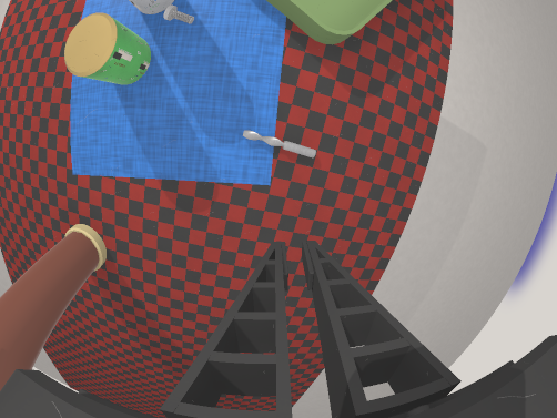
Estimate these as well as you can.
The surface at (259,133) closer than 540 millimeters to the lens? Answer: yes
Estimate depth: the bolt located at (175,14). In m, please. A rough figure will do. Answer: Somewhere near 0.22 meters.
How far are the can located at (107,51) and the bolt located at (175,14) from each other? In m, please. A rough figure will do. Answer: I'd say 0.13 meters.
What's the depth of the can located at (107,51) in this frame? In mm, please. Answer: Depth: 156 millimeters.
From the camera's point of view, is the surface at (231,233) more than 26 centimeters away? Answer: yes
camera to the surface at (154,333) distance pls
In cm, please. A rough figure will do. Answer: The surface at (154,333) sits about 43 centimeters away.
